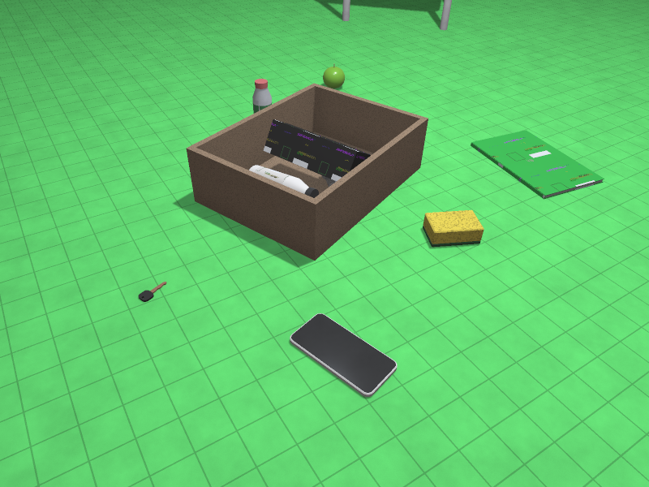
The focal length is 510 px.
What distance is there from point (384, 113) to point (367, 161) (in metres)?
0.238

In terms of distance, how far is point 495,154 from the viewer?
119.2 centimetres

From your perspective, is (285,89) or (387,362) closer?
(387,362)

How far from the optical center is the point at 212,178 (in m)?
0.956

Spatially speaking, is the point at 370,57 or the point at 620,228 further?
the point at 370,57

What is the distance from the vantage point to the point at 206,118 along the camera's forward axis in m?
1.319

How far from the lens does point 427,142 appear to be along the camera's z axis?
1250 mm

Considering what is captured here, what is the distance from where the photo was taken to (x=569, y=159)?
1182mm

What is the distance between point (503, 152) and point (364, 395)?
2.485ft

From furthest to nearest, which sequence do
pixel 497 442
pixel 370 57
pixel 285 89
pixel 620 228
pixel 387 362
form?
pixel 370 57, pixel 285 89, pixel 620 228, pixel 387 362, pixel 497 442

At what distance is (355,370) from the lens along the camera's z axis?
0.711 metres

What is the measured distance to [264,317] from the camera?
31.23 inches

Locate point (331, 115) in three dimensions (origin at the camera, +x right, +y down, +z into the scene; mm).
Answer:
(16, -302, 1214)

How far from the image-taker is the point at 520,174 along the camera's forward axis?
112.7cm

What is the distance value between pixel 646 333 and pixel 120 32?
1847mm

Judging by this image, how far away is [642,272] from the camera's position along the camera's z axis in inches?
35.34

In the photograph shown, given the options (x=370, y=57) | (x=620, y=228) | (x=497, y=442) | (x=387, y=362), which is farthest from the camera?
(x=370, y=57)

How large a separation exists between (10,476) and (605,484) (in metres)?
0.693

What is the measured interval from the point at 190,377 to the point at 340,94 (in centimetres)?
73.1

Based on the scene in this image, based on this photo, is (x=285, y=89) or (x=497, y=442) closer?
(x=497, y=442)

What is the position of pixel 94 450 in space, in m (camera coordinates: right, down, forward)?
(-0.278, 0.250, 0.620)

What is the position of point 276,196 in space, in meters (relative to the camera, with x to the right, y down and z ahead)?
(-0.082, -0.079, 0.873)

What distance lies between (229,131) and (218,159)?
114mm
